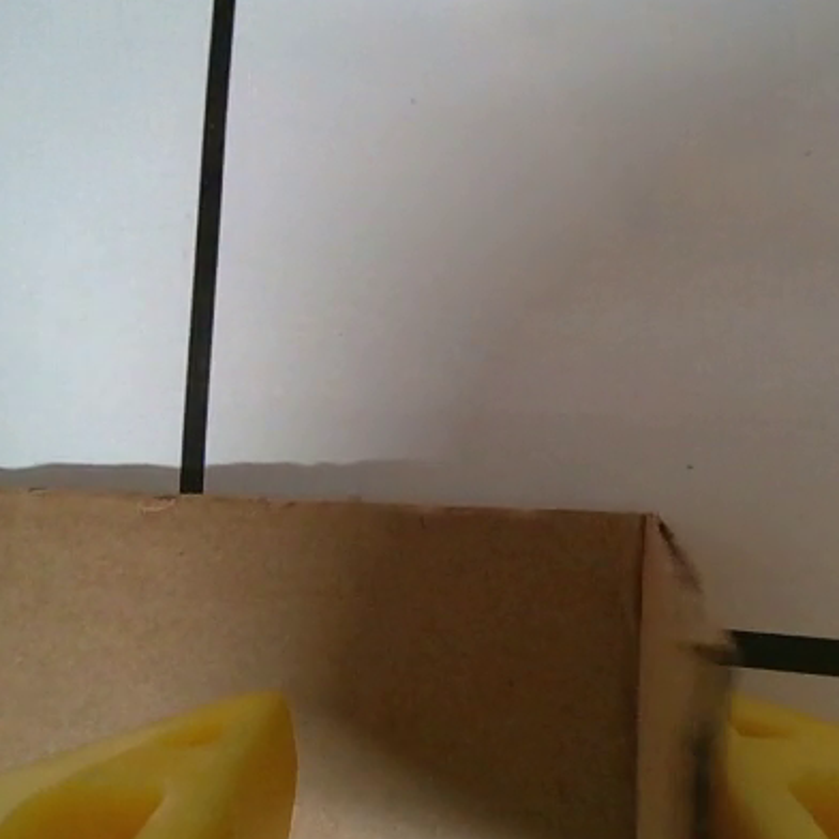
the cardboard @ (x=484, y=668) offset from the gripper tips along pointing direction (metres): 0.010
